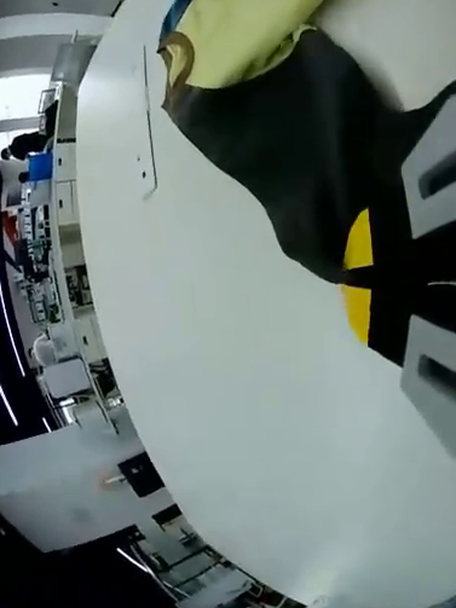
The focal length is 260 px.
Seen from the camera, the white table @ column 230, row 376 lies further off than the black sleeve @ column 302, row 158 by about 0.143 m.
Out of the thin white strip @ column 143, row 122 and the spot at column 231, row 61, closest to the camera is the spot at column 231, row 61.
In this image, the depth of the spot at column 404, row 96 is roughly 0.080 m.
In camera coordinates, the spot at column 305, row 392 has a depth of 0.202 m.
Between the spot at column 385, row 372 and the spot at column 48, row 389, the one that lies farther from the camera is the spot at column 48, row 389.
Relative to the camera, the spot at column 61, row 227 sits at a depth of 1.752 m.
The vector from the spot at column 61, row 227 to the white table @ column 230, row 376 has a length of 2.159 m.
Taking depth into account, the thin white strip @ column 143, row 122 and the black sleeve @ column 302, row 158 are 0.284 m apart.
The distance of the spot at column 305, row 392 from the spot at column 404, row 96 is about 0.230 m.
